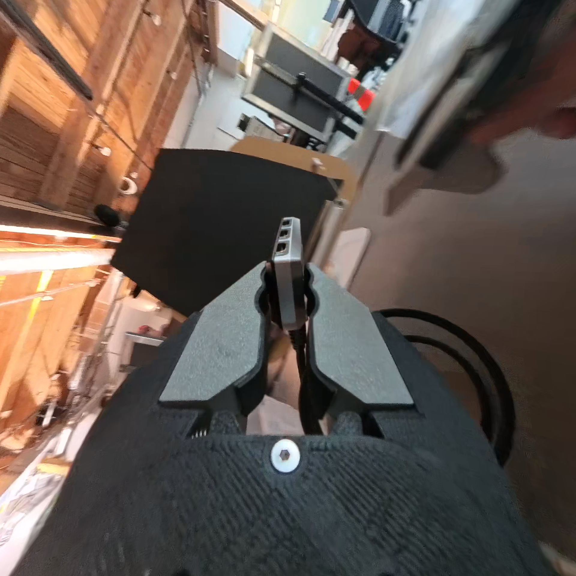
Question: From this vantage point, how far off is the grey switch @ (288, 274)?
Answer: 11.5 centimetres

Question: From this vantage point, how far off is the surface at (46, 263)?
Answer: 263.2 centimetres

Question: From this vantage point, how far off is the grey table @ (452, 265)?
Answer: 24.8 centimetres

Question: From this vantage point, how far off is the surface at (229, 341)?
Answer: 8.1 centimetres

